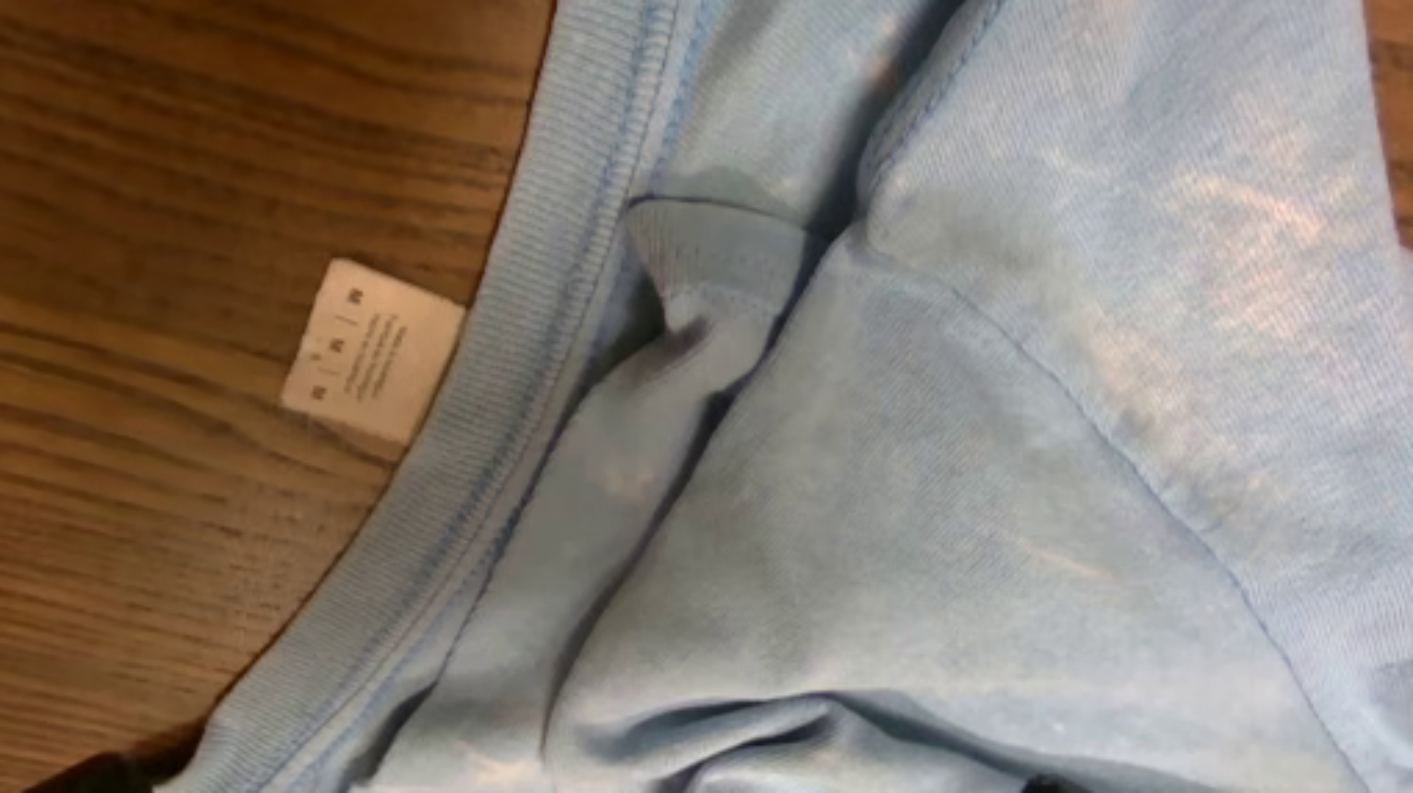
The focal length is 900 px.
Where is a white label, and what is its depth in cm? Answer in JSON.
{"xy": [372, 339], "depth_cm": 14.6}
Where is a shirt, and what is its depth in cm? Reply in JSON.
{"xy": [940, 403], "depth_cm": 13.8}
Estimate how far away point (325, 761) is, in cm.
18.0
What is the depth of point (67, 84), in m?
0.126
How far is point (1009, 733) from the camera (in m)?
0.178
